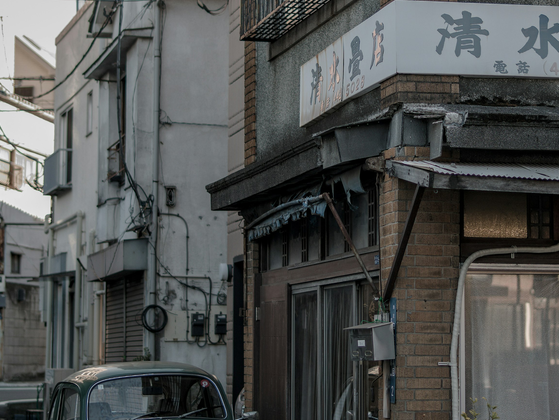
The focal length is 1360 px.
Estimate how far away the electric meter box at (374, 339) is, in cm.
1025.8
